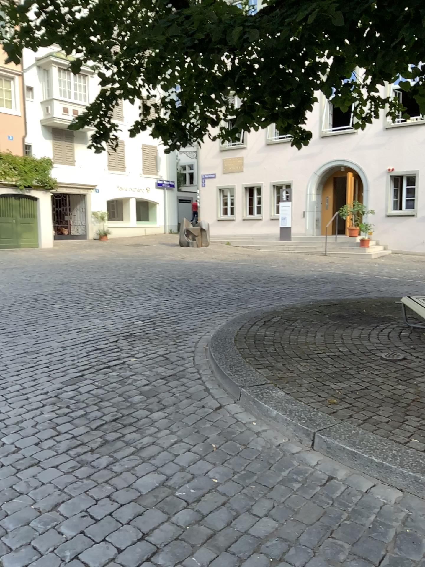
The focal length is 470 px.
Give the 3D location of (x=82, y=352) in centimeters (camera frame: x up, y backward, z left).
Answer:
(-72, -480, 134)

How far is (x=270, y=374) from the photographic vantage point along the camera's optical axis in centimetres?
392

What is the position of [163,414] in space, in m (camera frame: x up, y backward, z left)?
(-0.95, -3.38, 0.36)

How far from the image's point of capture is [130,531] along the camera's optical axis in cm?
214

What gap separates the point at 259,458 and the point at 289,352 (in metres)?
1.90

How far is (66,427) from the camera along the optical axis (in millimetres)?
3188

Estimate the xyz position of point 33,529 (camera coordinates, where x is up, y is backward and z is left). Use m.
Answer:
(-1.14, -2.18, 0.83)

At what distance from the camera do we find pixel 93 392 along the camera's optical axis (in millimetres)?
3805

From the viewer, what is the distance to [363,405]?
3.26m

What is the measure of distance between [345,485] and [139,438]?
4.24 feet

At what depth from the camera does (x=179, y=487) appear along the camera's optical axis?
2.47 m

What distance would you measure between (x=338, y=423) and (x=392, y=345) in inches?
79.6

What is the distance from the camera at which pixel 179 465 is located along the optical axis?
8.82 ft

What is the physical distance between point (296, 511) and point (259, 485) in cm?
27

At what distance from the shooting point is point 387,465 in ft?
8.27

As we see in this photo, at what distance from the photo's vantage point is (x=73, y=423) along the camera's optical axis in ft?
10.7
